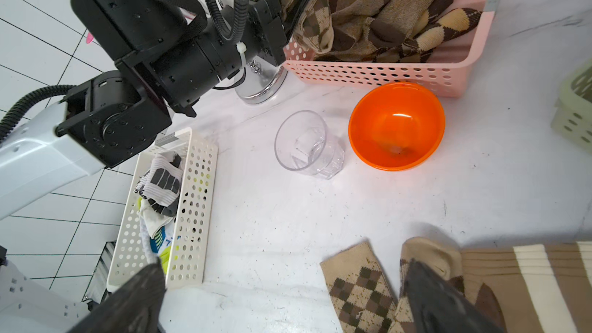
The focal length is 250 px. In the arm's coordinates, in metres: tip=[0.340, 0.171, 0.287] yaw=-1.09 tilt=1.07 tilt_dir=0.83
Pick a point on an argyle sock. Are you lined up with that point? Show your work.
Argyle sock: pixel (355, 289)
Where the gripper would land if lowered straight down: (401, 282)
Error right in the picture ≈ -0.057 m
Error up in the picture ≈ -0.008 m
Picture right, in the arm's axes = (cos(yaw), sin(yaw)) = (cos(-1.09), sin(-1.09)) = (0.462, -0.887)
Picture up, in the arm's axes = (-sin(yaw), cos(yaw)) = (0.887, 0.462)
Move = error right * picture right + error up * picture up = -0.057 * (0.462, -0.887) + (-0.008) * (0.887, 0.462) = (-0.033, 0.047) m
New position = tip + move = (0.340, 0.171) + (-0.033, 0.047) = (0.307, 0.218) m
Distance to move = sqrt((-0.033)^2 + 0.047^2) = 0.057 m
Lined up (within 0.02 m)? 0.057 >= 0.02, so no
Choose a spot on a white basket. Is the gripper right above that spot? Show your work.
White basket: pixel (194, 207)
Where the gripper would land if lowered straight down: (401, 282)
Error right in the picture ≈ -0.346 m
Error up in the picture ≈ 0.119 m
Picture right, in the arm's axes = (cos(yaw), sin(yaw)) = (cos(-1.09), sin(-1.09)) = (0.462, -0.887)
Picture up, in the arm's axes = (-sin(yaw), cos(yaw)) = (0.887, 0.462)
Move = error right * picture right + error up * picture up = -0.346 * (0.462, -0.887) + 0.119 * (0.887, 0.462) = (-0.054, 0.362) m
New position = tip + move = (0.340, 0.171) + (-0.054, 0.362) = (0.286, 0.533) m
Distance to move = sqrt((-0.054)^2 + 0.362^2) = 0.366 m
Lined up (within 0.02 m)? 0.366 >= 0.02, so no
